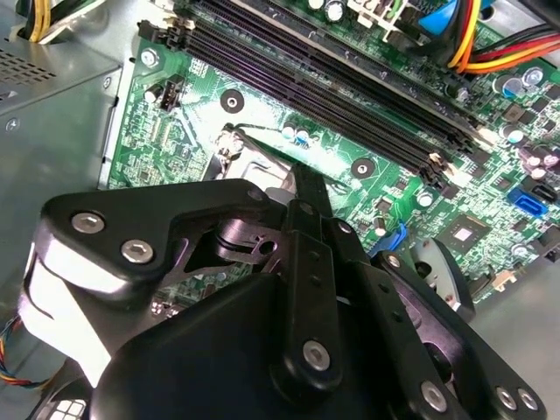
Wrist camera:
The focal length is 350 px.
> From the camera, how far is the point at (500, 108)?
15.8 centimetres
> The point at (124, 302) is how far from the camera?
6.8 centimetres
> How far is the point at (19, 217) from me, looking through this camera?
14.7 centimetres
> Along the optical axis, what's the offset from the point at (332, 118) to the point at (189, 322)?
-9.9 centimetres
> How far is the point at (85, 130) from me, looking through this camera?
17.1 centimetres
